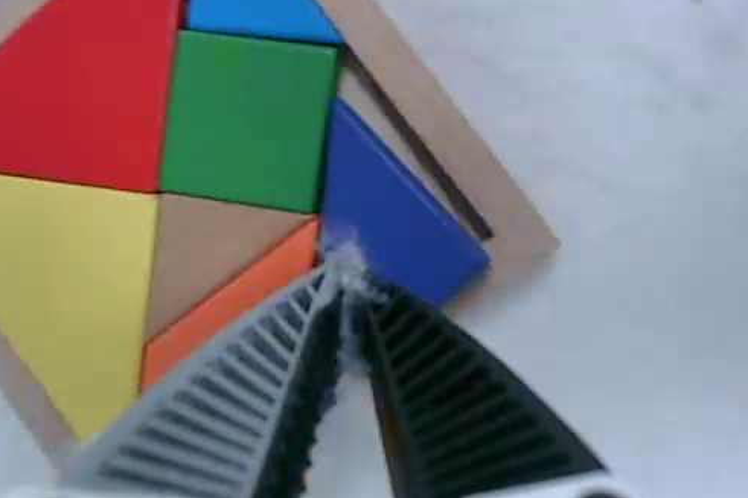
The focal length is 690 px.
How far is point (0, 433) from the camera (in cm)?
16.7
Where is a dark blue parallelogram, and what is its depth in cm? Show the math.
Position in the image: (392, 212)
Edge pixels: (328, 160), (456, 295)
Size in pixels = sqrt((456 - 328)^2 + (295 - 160)^2) = 186 px
Real size ≈ 3.8 cm
Distance = focal length * real size / size in pixels = 690 * 3.8 / 186 = 14.1 cm
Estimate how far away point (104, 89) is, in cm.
15.0
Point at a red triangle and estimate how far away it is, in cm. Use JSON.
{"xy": [67, 72], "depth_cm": 15.1}
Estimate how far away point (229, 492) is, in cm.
8.0
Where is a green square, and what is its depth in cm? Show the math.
Position in the image: (250, 119)
Edge pixels: (236, 201), (260, 40)
Size in pixels = sqrt((260 - 236)^2 + (201 - 40)^2) = 163 px
Real size ≈ 3.4 cm
Distance = focal length * real size / size in pixels = 690 * 3.4 / 163 = 14.4 cm
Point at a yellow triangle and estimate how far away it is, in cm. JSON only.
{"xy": [35, 273], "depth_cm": 15.4}
